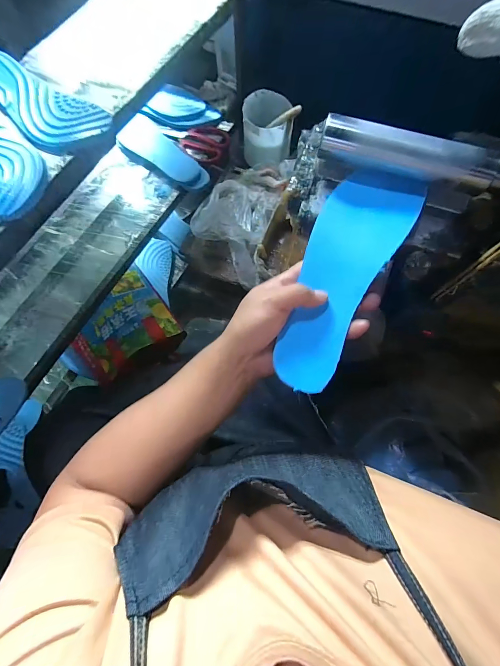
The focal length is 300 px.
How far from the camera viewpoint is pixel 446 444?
2.247ft

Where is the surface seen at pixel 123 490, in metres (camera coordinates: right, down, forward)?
(-0.119, 0.148, 0.282)

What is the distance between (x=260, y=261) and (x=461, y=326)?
45.9 centimetres

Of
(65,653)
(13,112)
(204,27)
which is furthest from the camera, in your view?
(204,27)

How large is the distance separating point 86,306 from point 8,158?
0.756 ft

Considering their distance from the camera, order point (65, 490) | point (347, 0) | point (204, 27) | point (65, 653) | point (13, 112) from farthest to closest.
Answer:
1. point (347, 0)
2. point (204, 27)
3. point (13, 112)
4. point (65, 490)
5. point (65, 653)

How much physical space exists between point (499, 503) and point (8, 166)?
99.7 centimetres

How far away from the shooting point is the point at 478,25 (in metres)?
0.182

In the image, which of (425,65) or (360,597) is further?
(425,65)

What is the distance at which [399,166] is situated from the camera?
0.981ft

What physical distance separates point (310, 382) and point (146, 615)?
0.198 metres

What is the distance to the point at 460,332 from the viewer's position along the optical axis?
2.065 feet

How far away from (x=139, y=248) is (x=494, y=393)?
0.749m

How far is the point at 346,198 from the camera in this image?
31.1 centimetres

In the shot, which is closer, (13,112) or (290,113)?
(13,112)

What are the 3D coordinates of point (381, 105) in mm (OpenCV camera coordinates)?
(251, -434, 573)

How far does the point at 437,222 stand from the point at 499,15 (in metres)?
0.167

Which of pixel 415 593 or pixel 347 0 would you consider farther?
pixel 347 0

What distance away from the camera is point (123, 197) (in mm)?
604

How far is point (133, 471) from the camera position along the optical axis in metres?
0.290

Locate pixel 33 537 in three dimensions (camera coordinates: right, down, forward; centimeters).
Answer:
(-18.2, 17.2, 25.2)

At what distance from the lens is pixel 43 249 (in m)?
0.570

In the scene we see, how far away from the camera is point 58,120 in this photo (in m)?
0.395
